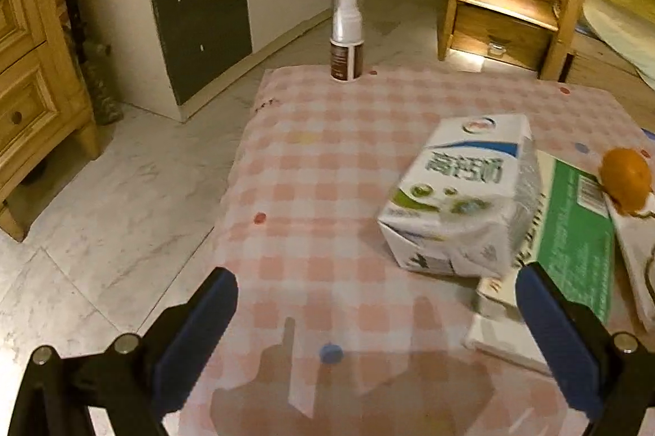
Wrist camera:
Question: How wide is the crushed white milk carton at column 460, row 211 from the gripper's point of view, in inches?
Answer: 3.1 in

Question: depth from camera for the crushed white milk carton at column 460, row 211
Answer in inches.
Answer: 6.5 in

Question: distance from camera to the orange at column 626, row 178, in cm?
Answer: 18.7 cm

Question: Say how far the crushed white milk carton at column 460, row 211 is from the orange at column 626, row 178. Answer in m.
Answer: 0.127 m

